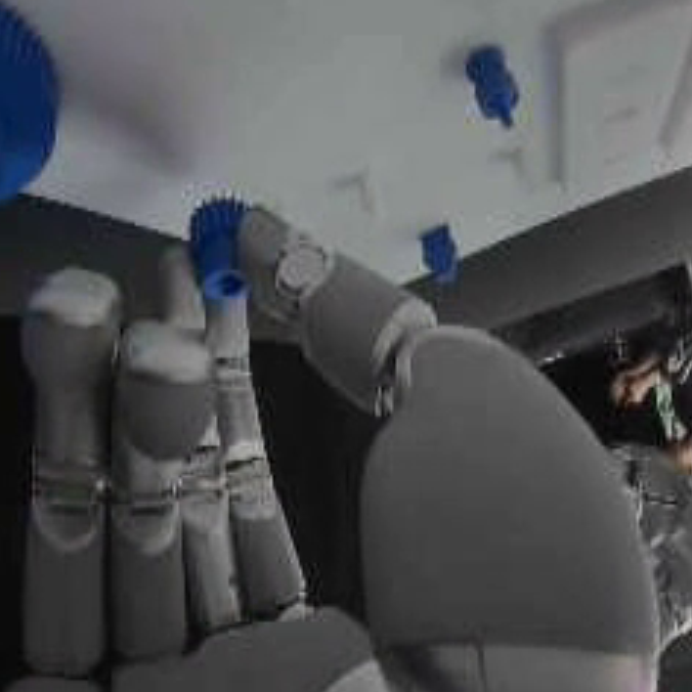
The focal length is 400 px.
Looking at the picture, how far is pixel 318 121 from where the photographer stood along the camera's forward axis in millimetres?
127

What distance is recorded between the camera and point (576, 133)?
14.8 centimetres

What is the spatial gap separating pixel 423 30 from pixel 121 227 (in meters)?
0.134

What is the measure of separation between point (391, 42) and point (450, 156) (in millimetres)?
69

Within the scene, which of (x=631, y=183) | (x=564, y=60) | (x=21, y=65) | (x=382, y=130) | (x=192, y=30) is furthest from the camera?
(x=631, y=183)

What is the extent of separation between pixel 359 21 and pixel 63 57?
0.077 metres

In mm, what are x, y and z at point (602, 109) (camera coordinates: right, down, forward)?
(105, -78, 134)

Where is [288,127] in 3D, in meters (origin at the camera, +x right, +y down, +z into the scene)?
(-0.018, -0.060, 0.127)

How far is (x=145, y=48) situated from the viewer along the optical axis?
82mm

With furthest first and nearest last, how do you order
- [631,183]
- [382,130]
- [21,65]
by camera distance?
[631,183]
[382,130]
[21,65]

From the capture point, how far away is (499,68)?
0.357 feet

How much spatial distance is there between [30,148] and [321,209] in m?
0.126

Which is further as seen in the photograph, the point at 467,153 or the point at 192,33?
the point at 467,153

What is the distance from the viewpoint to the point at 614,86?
0.121 metres

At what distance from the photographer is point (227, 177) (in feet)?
0.462

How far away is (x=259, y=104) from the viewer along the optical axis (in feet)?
0.372

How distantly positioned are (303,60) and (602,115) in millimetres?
124

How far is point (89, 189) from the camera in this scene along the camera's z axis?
0.387 feet

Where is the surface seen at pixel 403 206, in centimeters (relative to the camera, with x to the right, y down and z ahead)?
(3.0, -5.7, 19.8)

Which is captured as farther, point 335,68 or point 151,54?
point 335,68

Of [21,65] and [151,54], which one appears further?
[151,54]

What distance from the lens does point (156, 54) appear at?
0.279 feet

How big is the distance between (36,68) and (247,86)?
5.9 centimetres
